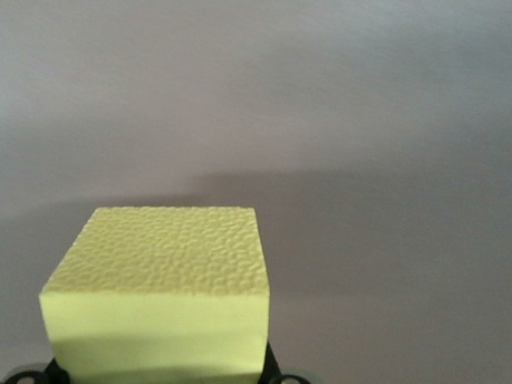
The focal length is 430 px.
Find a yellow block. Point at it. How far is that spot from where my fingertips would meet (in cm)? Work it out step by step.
Where the fingertips would meet: at (171, 357), depth ~ 16.4 cm
Yellow block: at (156, 297), depth ~ 11.5 cm
Ahead = object depth - fingertip depth = 11.5 - 16.4 = -4.9 cm
Right of the fingertips ~ -0.1 cm
Down from the fingertips ~ -3.5 cm
Total distance = sqrt(ahead**2 + right**2 + down**2) = sqrt((-4.9)**2 + (-0.1)**2 + (-3.5)**2) = 6.0 cm
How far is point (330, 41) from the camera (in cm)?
20.0
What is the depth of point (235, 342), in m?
0.119
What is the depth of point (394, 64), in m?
0.203
